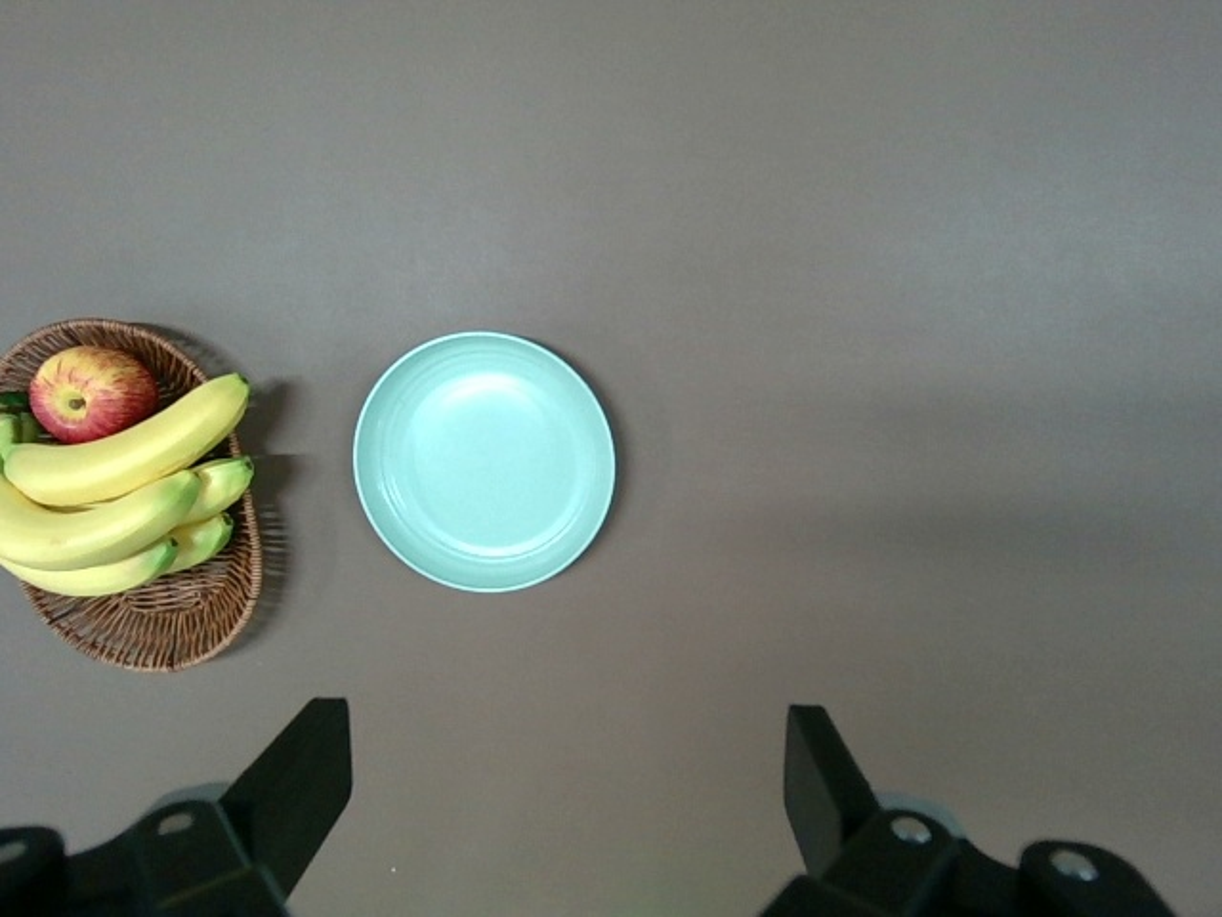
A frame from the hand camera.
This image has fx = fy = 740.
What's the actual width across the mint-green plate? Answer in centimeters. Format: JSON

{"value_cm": 20.1}

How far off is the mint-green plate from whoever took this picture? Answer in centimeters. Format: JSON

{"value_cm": 57.9}

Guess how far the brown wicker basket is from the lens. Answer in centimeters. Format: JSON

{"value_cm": 60.8}

